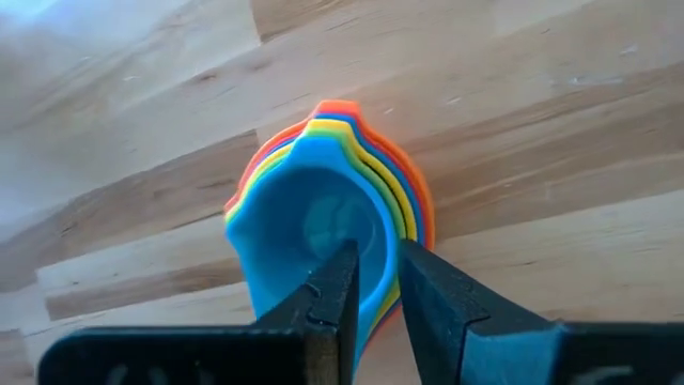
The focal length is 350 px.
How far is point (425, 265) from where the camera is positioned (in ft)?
0.275

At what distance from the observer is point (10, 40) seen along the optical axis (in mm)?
264

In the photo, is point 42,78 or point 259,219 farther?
point 42,78

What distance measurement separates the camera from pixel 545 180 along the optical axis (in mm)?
162

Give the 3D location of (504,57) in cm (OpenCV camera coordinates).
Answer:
(7.4, -6.4, 16.2)

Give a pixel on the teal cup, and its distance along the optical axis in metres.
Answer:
(310, 231), 0.156 metres

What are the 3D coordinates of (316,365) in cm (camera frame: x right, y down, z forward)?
(-0.3, 1.9, 3.8)

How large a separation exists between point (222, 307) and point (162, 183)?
92 mm

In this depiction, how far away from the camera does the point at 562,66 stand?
15.5cm

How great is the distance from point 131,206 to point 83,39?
0.404 ft

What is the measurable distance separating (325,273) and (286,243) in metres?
0.077

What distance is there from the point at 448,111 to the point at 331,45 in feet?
0.237

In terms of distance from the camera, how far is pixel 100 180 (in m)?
0.248

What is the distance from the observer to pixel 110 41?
0.768 ft

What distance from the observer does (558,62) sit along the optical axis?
15.6 cm

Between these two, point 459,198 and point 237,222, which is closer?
point 237,222

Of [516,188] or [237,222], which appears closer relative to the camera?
[237,222]

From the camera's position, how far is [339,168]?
12.2cm
